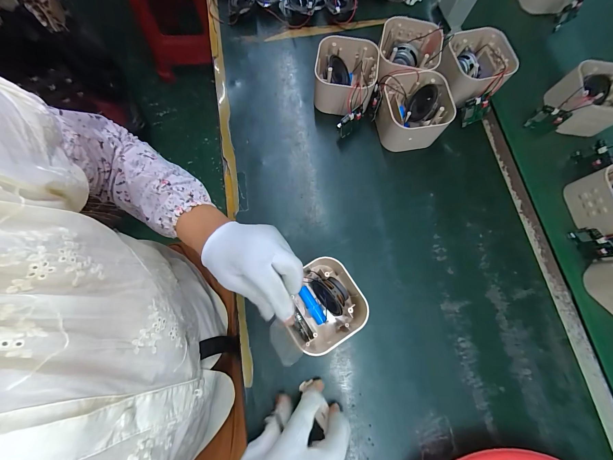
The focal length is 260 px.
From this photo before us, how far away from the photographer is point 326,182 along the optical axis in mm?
389

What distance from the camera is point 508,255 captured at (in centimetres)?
35.6

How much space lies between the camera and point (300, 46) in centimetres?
44.7

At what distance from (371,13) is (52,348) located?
2.111 feet

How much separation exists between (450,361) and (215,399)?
1.071 feet

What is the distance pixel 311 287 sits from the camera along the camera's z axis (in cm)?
33.3

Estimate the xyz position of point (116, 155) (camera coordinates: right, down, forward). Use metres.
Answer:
(-0.231, -0.091, 0.316)

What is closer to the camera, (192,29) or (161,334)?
(161,334)

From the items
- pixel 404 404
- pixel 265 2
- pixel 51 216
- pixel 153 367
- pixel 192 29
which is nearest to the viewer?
pixel 51 216

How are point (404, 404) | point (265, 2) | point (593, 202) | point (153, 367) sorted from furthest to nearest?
point (265, 2) → point (593, 202) → point (404, 404) → point (153, 367)

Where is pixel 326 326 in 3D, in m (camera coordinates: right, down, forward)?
(0.026, 0.123, 0.333)

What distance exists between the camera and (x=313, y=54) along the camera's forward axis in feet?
1.428

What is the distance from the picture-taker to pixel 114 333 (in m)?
0.196

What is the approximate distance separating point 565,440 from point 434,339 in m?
0.172

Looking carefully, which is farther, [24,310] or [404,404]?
[404,404]

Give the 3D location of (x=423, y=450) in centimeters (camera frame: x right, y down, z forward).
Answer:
(13.5, 25.3, 29.8)

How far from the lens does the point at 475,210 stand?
0.370 meters

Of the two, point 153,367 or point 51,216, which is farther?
point 153,367

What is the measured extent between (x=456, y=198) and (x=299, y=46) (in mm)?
362

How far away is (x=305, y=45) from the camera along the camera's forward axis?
1.470ft

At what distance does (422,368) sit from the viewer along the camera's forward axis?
0.318 metres

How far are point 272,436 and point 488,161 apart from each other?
46.5 centimetres

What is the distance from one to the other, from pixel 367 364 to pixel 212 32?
1.910ft
